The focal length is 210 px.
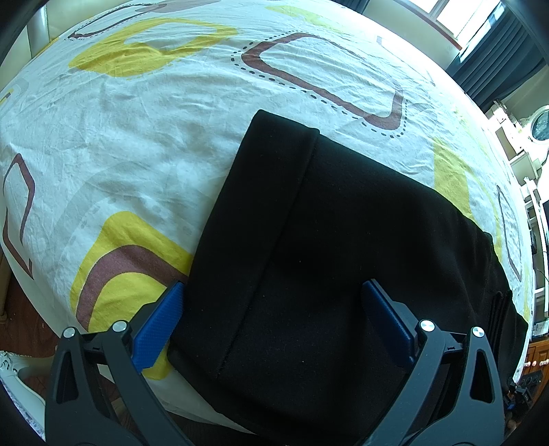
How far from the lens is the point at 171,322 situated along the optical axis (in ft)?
0.271

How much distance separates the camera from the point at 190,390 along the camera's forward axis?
79 mm

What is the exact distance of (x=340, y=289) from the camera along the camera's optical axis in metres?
0.102

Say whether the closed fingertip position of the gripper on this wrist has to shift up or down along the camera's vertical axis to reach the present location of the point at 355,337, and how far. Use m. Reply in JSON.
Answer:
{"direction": "down", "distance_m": 0.026}

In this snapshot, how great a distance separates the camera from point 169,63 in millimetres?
160

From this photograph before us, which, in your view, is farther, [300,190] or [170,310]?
[300,190]

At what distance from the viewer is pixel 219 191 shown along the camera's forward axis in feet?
0.395

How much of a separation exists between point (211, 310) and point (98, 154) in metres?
0.134

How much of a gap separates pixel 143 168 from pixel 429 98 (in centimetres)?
51.4

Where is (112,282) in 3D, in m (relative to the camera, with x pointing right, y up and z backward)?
(-0.087, -0.032, -0.087)

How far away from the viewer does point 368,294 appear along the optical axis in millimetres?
96

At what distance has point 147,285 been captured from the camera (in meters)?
0.093

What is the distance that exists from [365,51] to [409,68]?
19.2cm

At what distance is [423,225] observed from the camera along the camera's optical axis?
112mm

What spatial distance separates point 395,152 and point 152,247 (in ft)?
0.719

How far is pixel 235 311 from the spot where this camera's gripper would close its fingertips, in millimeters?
43

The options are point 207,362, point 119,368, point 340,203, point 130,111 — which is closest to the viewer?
point 119,368

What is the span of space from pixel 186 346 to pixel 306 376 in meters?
0.061

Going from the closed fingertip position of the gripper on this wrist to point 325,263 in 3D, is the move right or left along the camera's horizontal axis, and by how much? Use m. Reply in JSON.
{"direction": "right", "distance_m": 0.026}

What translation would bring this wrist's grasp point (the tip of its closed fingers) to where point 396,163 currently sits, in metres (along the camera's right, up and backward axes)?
(0.118, 0.092, -0.043)

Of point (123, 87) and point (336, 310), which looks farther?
point (123, 87)

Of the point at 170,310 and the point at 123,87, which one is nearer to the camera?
the point at 170,310

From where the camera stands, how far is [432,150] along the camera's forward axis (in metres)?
0.208

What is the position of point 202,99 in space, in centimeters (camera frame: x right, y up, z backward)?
(-5.9, 10.1, -14.6)

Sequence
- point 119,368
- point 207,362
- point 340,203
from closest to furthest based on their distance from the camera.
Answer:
point 119,368 < point 207,362 < point 340,203

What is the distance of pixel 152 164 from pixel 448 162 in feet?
1.112

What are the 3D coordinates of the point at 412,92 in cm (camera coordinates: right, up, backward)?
(26.1, 24.5, -27.9)
